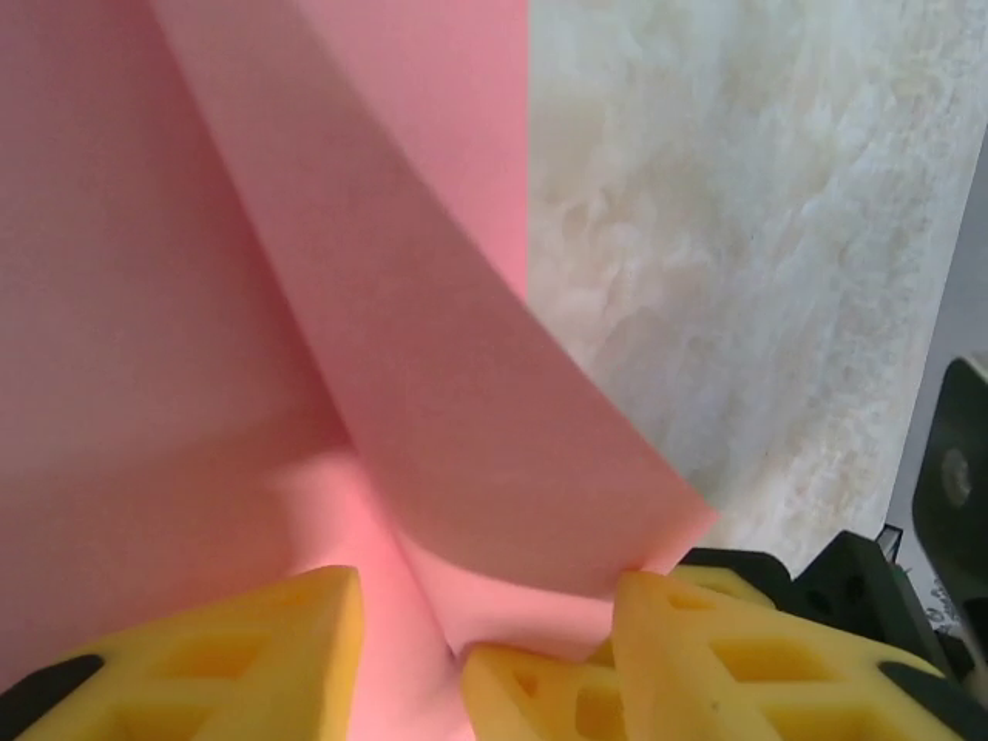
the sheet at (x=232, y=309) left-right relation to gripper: Left
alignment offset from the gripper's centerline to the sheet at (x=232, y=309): 3.5 cm to the left and 4.4 cm up
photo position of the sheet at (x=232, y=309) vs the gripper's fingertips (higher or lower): Higher
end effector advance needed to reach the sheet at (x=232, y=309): 0.8 cm
